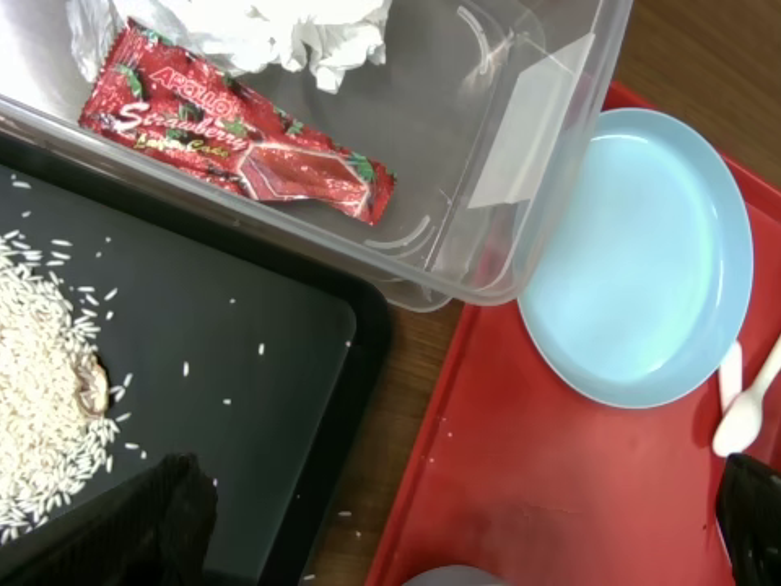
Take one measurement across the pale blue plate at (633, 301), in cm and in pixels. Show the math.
Physical size ≈ 18.1 cm
Edges: (592, 399), (705, 141)
Size in the image = sqrt((705 - 592)^2 + (399 - 141)^2) = 282 px
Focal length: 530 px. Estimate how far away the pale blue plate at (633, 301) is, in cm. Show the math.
Depth = focal length * physical size / size in the image = 530 * 18.1 / 282 = 34.0 cm
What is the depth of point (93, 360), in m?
0.234
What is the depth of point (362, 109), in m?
0.275
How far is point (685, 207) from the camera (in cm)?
35.7
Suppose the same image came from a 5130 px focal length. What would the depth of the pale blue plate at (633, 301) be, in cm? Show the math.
Depth = focal length * physical size / size in the image = 5130 * 18.1 / 282 = 329.3 cm
